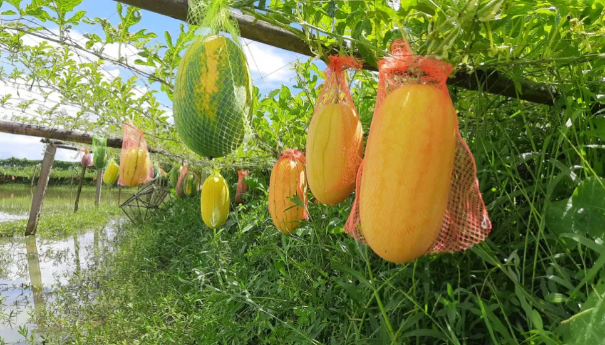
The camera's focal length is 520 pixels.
* **estimated width of the green striped melon @ <213, 96>:** 193 millimeters.
* **the orange mesh net bag @ <416, 166> breadth:** 209 millimeters.
* **longer object the green striped melon @ <213, 96> vs the orange mesh net bag @ <416, 166>:** The orange mesh net bag.
* **closest to lens, the orange mesh net bag @ <416, 166> or the green striped melon @ <213, 96>:** The orange mesh net bag.
